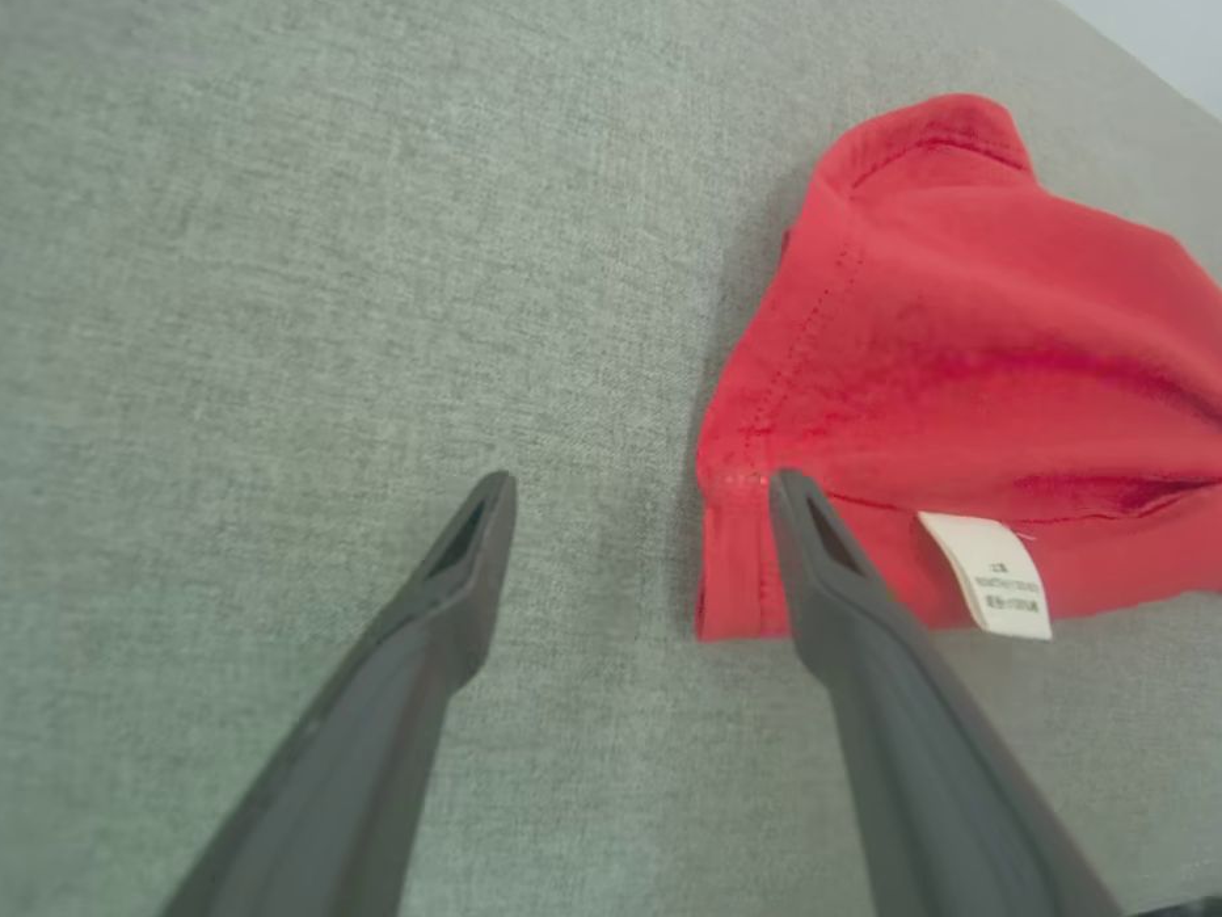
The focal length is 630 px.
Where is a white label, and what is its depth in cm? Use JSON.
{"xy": [986, 554], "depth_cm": 14.7}
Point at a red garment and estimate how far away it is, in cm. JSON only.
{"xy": [998, 364], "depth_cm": 17.1}
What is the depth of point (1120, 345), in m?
0.181
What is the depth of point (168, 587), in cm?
10.2
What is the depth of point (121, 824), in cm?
9.5
